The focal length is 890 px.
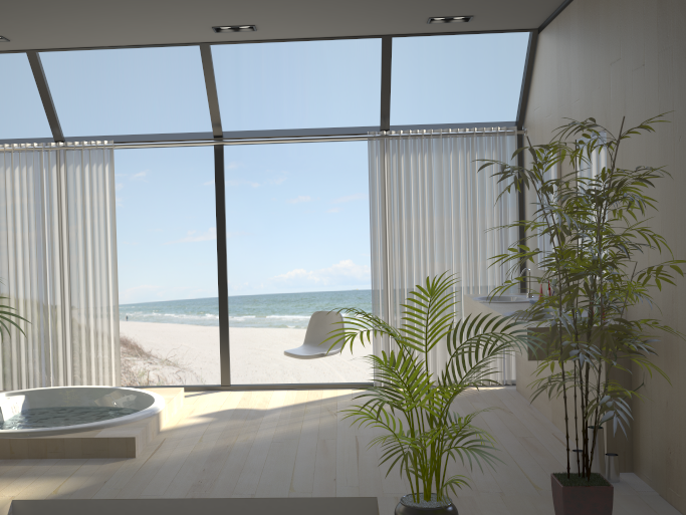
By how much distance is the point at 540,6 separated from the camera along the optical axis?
5.97 meters

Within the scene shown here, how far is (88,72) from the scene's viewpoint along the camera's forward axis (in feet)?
54.6

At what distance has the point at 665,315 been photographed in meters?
4.26

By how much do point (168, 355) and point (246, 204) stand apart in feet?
11.0

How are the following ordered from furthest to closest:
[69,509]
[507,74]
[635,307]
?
[507,74] → [635,307] → [69,509]

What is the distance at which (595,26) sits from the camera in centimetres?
525

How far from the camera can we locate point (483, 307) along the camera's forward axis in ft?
20.3

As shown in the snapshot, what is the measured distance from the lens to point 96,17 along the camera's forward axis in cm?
574

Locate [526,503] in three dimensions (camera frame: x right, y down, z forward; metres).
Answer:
(0.86, 1.16, 4.28)

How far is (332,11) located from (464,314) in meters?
2.65

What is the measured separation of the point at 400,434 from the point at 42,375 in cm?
456

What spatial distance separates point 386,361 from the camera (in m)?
3.45

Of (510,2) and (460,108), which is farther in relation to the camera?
(460,108)

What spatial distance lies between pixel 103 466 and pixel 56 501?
64 cm

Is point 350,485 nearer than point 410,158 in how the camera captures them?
Yes

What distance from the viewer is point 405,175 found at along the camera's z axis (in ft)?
23.8

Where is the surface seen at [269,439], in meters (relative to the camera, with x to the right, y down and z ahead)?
(-0.47, 1.15, 5.63)

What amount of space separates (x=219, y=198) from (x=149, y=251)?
401 inches

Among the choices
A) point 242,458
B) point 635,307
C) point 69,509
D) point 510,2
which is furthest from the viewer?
point 510,2

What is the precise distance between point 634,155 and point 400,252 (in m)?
2.87

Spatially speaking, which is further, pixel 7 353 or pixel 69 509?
pixel 7 353

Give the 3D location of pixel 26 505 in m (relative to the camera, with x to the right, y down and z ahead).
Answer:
(-1.59, 1.25, 4.38)

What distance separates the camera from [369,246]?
57.7 ft
